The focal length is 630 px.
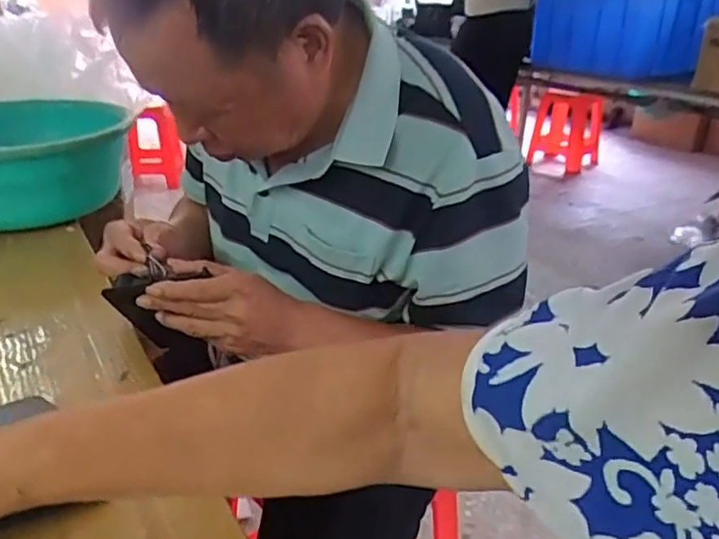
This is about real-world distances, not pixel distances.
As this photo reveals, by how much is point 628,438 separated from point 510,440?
0.06 meters

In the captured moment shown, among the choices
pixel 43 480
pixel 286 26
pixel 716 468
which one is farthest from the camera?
pixel 286 26

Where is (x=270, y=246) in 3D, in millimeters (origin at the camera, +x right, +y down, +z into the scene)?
(-104, -27, 737)

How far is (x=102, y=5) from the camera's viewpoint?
0.52 m

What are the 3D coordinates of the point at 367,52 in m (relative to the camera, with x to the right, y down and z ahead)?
(0.007, -0.207, 0.607)

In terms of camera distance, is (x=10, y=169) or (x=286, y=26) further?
(x=10, y=169)

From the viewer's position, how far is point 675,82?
2.53 m

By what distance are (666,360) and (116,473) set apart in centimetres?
25.0

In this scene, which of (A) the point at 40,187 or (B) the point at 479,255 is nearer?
(B) the point at 479,255

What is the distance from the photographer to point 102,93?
137.6 centimetres

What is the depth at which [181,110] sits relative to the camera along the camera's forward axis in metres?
0.57

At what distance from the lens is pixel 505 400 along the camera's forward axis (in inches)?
11.37

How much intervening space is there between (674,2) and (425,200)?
229.0cm

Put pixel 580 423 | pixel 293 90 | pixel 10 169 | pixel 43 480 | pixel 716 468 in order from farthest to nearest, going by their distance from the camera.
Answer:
pixel 10 169
pixel 293 90
pixel 43 480
pixel 580 423
pixel 716 468

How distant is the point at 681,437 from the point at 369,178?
1.425ft

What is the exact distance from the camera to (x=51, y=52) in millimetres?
1249

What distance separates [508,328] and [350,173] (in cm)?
33.9

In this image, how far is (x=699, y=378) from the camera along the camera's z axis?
9.08 inches

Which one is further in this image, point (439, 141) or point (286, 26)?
point (439, 141)

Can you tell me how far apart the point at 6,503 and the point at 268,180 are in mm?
457

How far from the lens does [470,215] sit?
24.08 inches

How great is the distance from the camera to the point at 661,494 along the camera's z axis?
25.5cm

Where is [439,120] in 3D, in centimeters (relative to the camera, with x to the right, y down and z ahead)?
(7.5, -14.1, 60.6)
